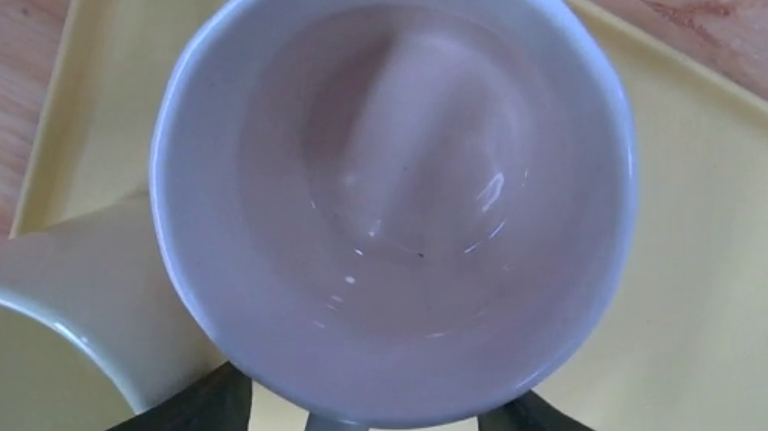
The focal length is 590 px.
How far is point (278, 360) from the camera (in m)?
0.117
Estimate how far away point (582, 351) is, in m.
0.203
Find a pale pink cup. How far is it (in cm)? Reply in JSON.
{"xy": [389, 305], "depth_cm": 14.7}
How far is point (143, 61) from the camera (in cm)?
18.5
